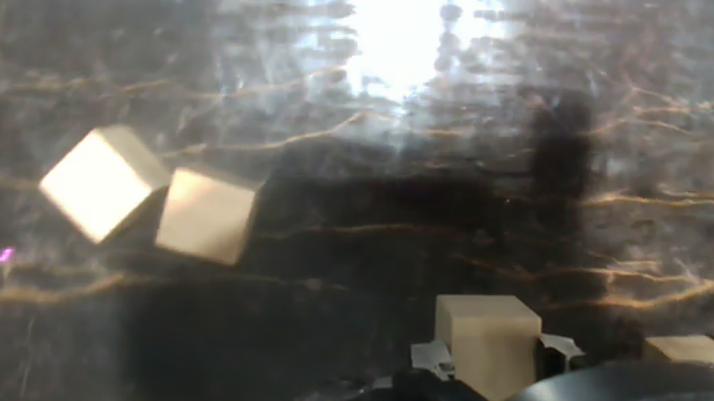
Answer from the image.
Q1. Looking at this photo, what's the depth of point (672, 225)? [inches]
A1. about 10 in

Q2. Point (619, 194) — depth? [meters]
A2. about 0.26 m

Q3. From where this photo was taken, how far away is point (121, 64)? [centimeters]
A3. about 25 cm

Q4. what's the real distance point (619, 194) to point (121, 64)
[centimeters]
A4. about 21 cm

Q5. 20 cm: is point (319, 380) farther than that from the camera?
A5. yep

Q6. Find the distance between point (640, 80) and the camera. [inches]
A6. about 10 in

